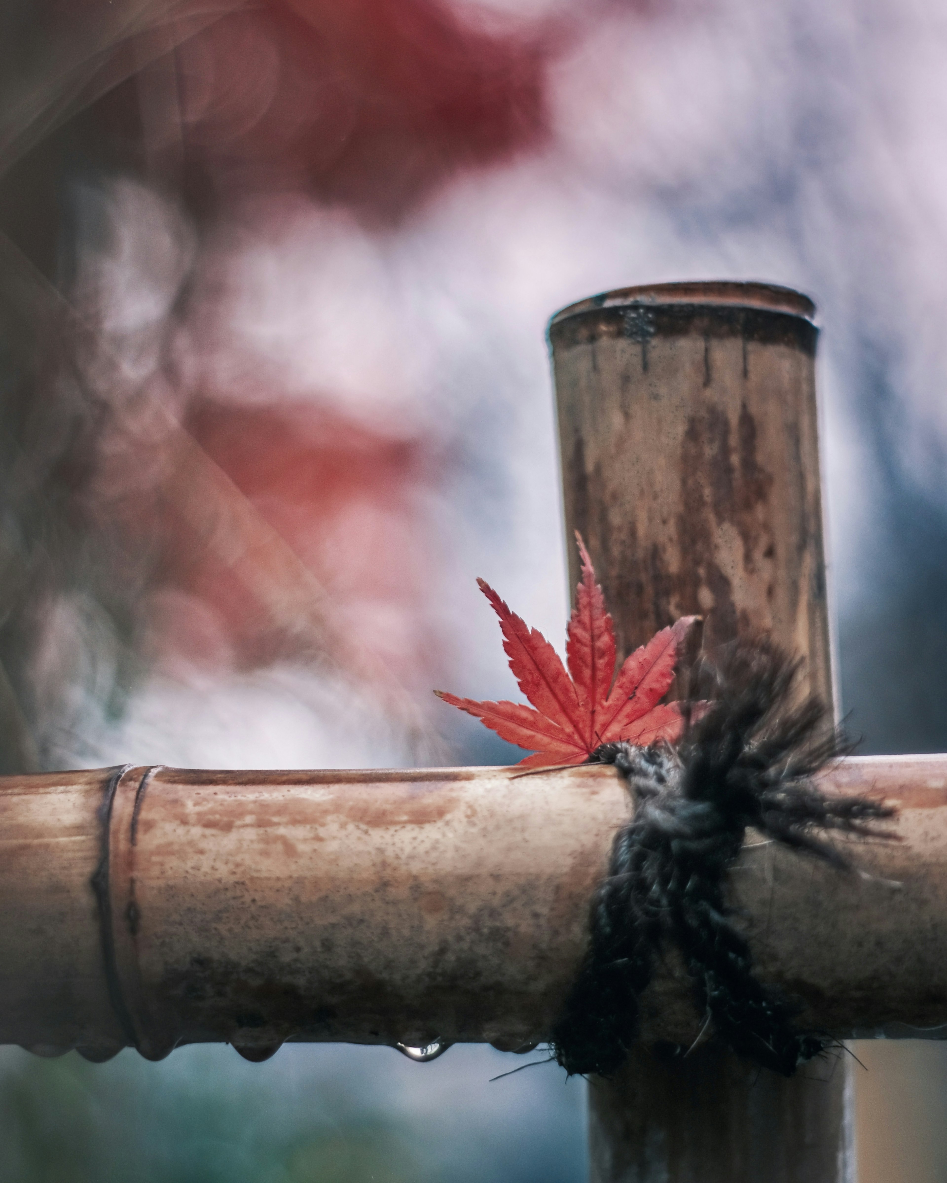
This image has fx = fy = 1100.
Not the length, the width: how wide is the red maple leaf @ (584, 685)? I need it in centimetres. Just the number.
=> 5.5
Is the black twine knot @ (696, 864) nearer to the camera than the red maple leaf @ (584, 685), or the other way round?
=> black twine knot
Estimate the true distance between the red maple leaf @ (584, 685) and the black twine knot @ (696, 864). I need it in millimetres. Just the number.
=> 57
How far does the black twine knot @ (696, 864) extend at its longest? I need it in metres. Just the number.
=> 0.089
